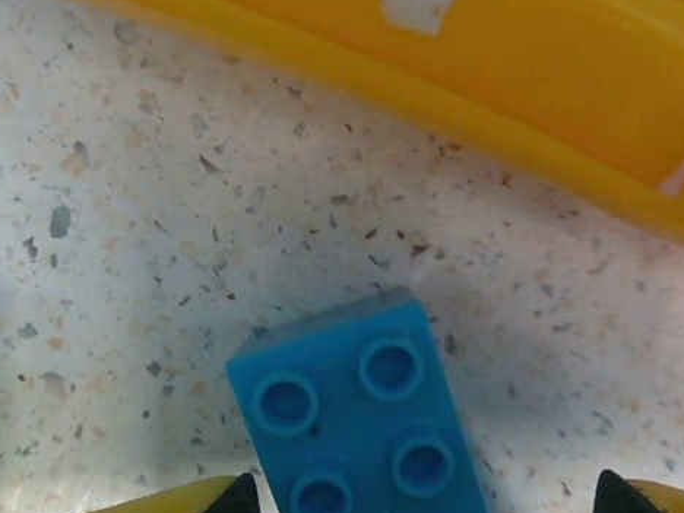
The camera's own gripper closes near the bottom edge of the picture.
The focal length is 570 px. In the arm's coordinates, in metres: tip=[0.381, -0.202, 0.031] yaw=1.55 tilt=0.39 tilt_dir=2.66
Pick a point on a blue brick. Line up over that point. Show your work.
Blue brick: pixel (379, 490)
Going straight down, the gripper lands at: (428, 507)
Error right in the image ~ -0.008 m
Error up in the image ~ 0.005 m
Image right, in the arm's axes = (cos(yaw), sin(yaw)) = (cos(1.55), sin(1.55)) = (0.021, 1.000)
Image up, in the arm's axes = (-sin(yaw), cos(yaw)) = (-1.000, 0.021)
Move = error right * image right + error up * image up = -0.008 * (0.021, 1.000) + 0.005 * (-1.000, 0.021) = (-0.005, -0.008) m
Goal = tip + move = (0.381, -0.202) + (-0.005, -0.008) = (0.376, -0.210) m
Distance to move = sqrt((-0.005)**2 + (-0.008)**2) = 0.009 m
Lined up to begin with (within 0.02 m)? 0.009 < 0.02, so yes
